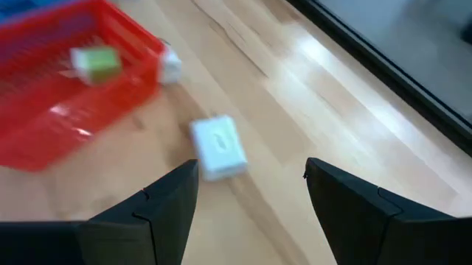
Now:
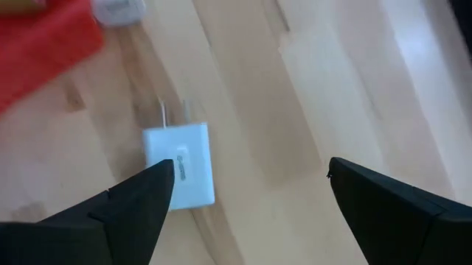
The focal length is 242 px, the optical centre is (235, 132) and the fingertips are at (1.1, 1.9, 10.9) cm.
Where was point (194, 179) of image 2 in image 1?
[230, 147]
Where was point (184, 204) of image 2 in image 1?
[226, 162]
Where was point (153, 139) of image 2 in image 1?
[198, 129]
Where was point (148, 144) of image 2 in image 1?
[195, 132]
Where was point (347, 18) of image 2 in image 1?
[299, 66]
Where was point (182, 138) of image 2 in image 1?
[217, 126]
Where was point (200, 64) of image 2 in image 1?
[218, 98]
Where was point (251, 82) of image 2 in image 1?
[252, 103]
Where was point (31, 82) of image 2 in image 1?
[110, 117]
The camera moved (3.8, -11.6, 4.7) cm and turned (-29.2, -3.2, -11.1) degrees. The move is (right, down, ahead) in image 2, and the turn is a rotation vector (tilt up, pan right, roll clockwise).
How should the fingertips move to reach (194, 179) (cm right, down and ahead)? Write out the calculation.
Same point in image 1: (230, 147)
Lens distortion: small
Corrected for the turn = (230, 147) rotated by (29.2, 3.2, 11.1) degrees = (254, 17)
Parallax in y = 17 - 179 = -162 px
Pixels from centre = 17 - 132 = -115 px
Depth = (focal length · move down - pixels from centre · move ahead) / parallax = (242 · (-11.6) - (-115) · 4.7) / (-162) = (-2807.2 - (-540.5)) / (-162) = -2266.7 / (-162) = 14.0 cm
Right of the camera = (x - centre x) · depth / focal length = (194 - 235) · 14.0 / 242 = -2.4 cm
Down from the camera = (y - centre y) · depth / focal length = (179 - 132) · 14.0 / 242 = 2.7 cm
Offset = (right, down, depth) - fingertips = (-2.4, 2.7, 14.0) - (1.1, 1.9, 10.9) = (-3.5, 0.8, 3.1) cm
Between the fingers? no
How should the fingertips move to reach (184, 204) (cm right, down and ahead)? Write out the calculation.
Same point in image 1: (226, 162)
Lens distortion: small
Corrected for the turn = (226, 162) rotated by (29.2, 3.2, 11.1) degrees = (246, 33)
Parallax in y = 33 - 204 = -171 px
Pixels from centre = 33 - 132 = -99 px
Depth = (focal length · move down - pixels from centre · move ahead) / parallax = (242 · (-11.6) - (-99) · 4.7) / (-171) = (-2807.2 - (-465.3)) / (-171) = -2341.9 / (-171) = 13.7 cm
Right of the camera = (x - centre x) · depth / focal length = (184 - 235) · 13.7 / 242 = -2.9 cm
Down from the camera = (y - centre y) · depth / focal length = (204 - 132) · 13.7 / 242 = 4.1 cm
Offset = (right, down, depth) - fingertips = (-2.9, 4.1, 13.7) - (1.1, 1.9, 10.9) = (-4.0, 2.2, 2.8) cm
Between the fingers? no
